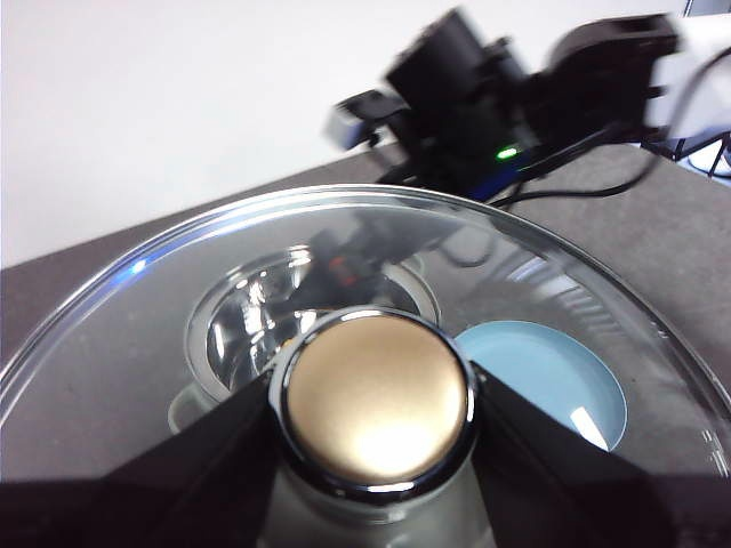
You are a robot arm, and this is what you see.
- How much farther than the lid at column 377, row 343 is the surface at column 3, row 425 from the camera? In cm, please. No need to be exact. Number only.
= 7
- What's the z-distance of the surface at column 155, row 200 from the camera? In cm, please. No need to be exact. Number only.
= 85
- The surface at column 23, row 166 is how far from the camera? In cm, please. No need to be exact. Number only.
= 71
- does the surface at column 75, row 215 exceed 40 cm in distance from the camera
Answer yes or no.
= yes
